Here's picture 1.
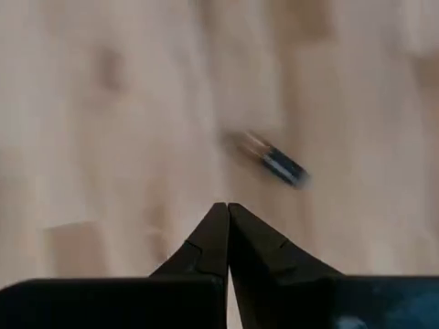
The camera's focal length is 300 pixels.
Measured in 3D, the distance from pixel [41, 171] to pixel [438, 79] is 27 centimeters.
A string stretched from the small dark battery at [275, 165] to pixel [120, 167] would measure 11 centimeters.
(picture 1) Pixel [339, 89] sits 20 centimeters from the camera.
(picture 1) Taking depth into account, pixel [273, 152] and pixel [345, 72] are 7 centimeters apart.
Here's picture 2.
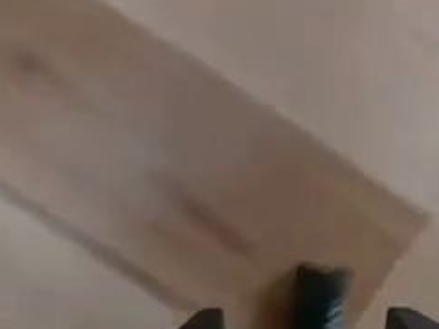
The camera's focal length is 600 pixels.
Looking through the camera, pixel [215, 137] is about 12 centimeters away.
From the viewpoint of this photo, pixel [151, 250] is 12 centimeters away.
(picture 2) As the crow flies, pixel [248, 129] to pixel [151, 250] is 3 centimeters.
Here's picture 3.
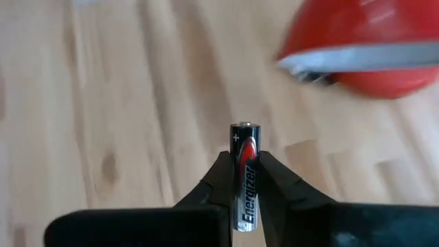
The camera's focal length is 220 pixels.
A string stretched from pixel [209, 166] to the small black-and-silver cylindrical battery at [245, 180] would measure 16 centimeters.
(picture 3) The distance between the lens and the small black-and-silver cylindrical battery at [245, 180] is 10 centimeters.
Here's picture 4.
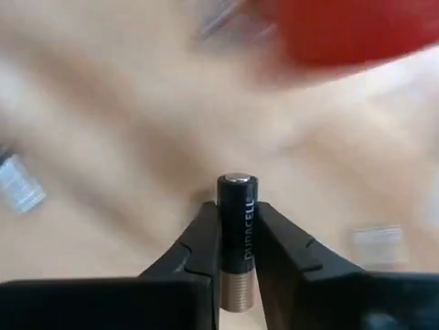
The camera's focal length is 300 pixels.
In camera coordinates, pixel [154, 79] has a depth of 23 centimeters.
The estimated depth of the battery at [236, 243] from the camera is 9 centimeters.
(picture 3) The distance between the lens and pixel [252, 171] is 10 centimeters.
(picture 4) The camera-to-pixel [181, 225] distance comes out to 23 centimeters.
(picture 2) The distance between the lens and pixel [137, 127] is 12 centimeters.
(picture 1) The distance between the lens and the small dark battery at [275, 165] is 20 centimeters.
